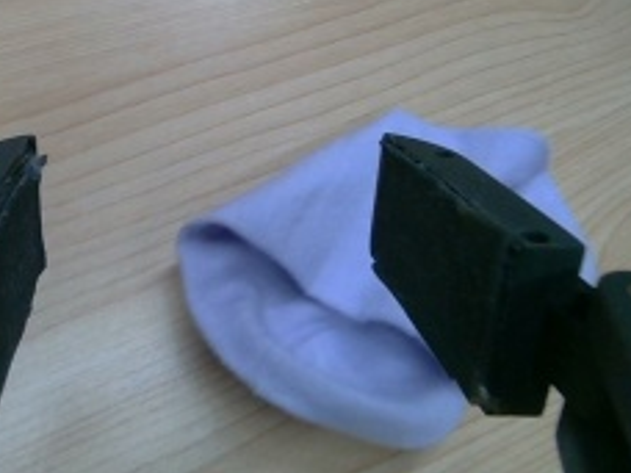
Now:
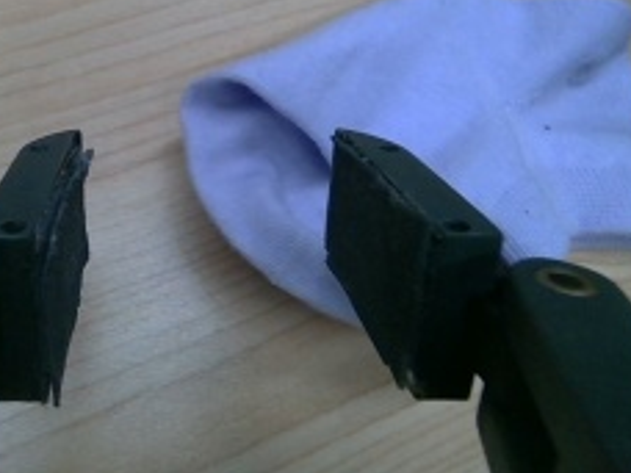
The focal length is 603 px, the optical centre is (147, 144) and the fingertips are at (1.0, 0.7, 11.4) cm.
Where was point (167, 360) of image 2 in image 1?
[172, 460]
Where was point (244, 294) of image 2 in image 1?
[233, 399]
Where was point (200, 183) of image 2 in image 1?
[194, 304]
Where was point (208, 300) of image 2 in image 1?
[205, 404]
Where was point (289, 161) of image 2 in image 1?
[268, 283]
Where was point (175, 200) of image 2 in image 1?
[175, 318]
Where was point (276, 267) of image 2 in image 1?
[258, 378]
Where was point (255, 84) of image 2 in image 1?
[236, 225]
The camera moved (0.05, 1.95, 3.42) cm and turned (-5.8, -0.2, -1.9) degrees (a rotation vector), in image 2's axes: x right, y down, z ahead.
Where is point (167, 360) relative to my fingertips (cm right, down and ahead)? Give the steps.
In image 1: (172, 460)
Lens distortion: small
Corrected for the turn = (172, 460) rotated by (5.8, 0.2, 1.9) degrees = (164, 387)
Shift in y = 387 - 360 = 27 px
Pixels from centre = 387 - 144 = 243 px
Depth = (focal length · move down - pixels from centre · move ahead) / shift = (603 · 1.95 - 243 · 3.42) / 27 = (1175.85 - 831.06) / 27 = 344.79 / 27 = 12.8 cm
Right of the camera = (x - centre x) · depth / focal length = (167 - 147) · 12.8 / 603 = 0.4 cm
Down from the camera = (y - centre y) · depth / focal length = (360 - 144) · 12.8 / 603 = 4.6 cm
Offset = (right, down, depth) - fingertips = (0.4, 4.6, 12.8) - (1.0, 0.7, 11.4) = (-0.6, 3.9, 1.4) cm
Between the fingers? no
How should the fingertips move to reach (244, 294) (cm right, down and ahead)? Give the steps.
In image 1: (233, 399)
Lens distortion: small
Corrected for the turn = (233, 399) rotated by (5.8, 0.2, 1.9) degrees = (225, 332)
Shift in y = 332 - 294 = 38 px
Pixels from centre = 332 - 144 = 188 px
Depth = (focal length · move down - pixels from centre · move ahead) / shift = (603 · 1.95 - 188 · 3.42) / 38 = (1175.85 - 642.96) / 38 = 532.89 / 38 = 14.0 cm
Right of the camera = (x - centre x) · depth / focal length = (244 - 147) · 14.0 / 603 = 2.3 cm
Down from the camera = (y - centre y) · depth / focal length = (294 - 144) · 14.0 / 603 = 3.5 cm
Offset = (right, down, depth) - fingertips = (2.3, 3.5, 14.0) - (1.0, 0.7, 11.4) = (1.3, 2.8, 2.6) cm
Between the fingers? no
